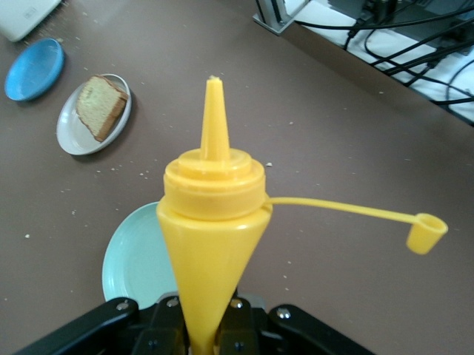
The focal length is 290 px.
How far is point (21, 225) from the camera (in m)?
0.618
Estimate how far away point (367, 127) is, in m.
0.417
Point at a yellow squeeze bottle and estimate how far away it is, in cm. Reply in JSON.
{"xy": [212, 211], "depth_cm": 9.8}
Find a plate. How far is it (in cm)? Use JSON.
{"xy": [76, 140], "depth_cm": 62.8}
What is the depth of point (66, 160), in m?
0.634
